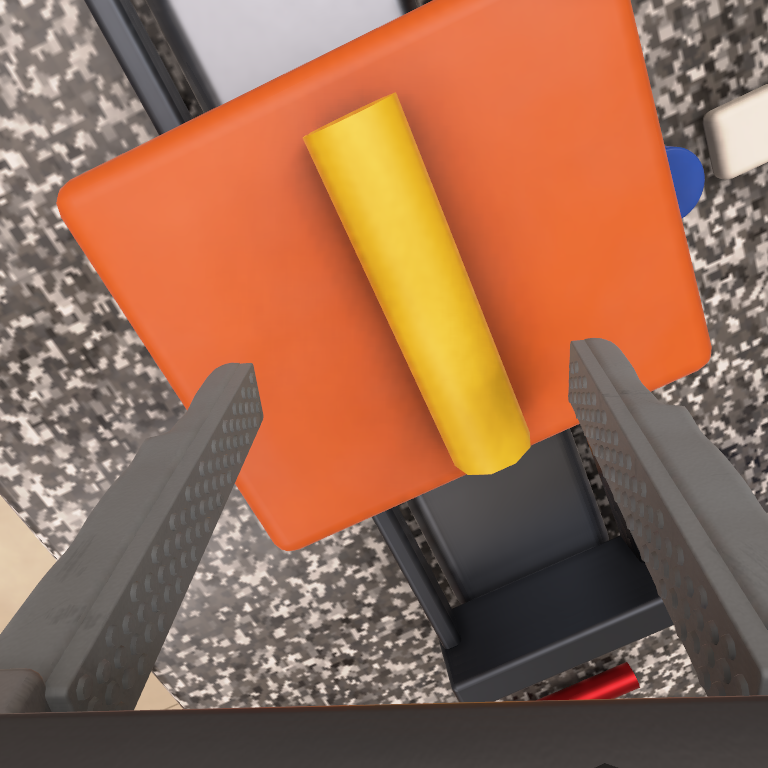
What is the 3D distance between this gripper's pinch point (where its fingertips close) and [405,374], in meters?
0.051

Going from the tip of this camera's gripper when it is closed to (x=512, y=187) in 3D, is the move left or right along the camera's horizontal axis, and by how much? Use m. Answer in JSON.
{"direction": "right", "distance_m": 0.033}

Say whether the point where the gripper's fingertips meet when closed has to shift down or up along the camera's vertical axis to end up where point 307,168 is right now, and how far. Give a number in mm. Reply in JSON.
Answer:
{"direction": "up", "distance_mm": 63}

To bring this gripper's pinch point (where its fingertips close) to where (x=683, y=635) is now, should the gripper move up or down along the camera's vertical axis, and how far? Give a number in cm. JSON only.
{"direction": "down", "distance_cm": 3.8}

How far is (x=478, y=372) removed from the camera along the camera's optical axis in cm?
19.4

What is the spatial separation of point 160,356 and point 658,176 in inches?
6.66

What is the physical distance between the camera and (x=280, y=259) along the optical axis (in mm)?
199

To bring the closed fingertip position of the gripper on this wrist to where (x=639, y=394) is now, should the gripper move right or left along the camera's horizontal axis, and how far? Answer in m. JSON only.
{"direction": "right", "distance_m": 0.045}

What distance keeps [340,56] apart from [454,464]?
0.132 meters

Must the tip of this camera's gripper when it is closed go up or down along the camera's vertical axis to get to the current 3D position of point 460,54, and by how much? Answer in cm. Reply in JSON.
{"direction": "up", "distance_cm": 9.3}

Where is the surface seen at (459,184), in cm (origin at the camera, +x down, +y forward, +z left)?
(-6.1, 19.7, -2.3)

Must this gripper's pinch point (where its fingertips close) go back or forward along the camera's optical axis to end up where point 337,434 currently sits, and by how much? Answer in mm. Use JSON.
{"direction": "forward", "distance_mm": 57}

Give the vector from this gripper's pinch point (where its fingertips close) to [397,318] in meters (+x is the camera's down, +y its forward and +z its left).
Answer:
(-0.018, 0.021, 0.003)

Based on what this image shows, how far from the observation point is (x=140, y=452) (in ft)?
0.423

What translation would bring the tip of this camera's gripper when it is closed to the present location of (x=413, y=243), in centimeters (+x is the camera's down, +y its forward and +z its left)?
(-3.8, 0.8, -0.1)

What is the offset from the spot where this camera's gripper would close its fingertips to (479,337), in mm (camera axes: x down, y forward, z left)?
(-13, 25, -22)

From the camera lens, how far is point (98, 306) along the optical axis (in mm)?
274

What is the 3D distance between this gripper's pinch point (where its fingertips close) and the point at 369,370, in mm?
50

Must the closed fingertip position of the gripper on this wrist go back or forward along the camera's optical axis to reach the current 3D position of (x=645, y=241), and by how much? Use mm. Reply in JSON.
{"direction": "forward", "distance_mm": 43}

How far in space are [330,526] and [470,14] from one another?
17.3 centimetres
